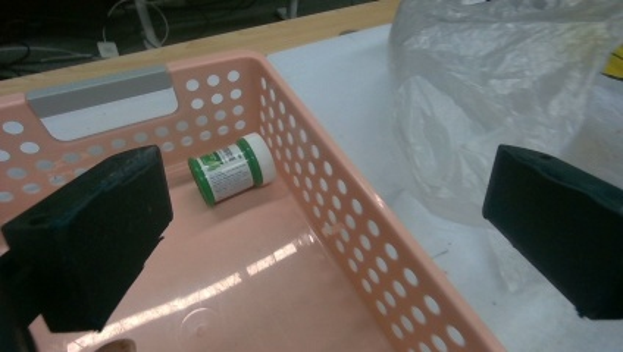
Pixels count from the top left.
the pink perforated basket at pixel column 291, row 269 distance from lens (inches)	8.6
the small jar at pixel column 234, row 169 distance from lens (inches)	8.9
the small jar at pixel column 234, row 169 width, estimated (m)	0.032
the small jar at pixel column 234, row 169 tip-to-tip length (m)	0.055
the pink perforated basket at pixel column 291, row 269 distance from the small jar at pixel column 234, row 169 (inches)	3.2
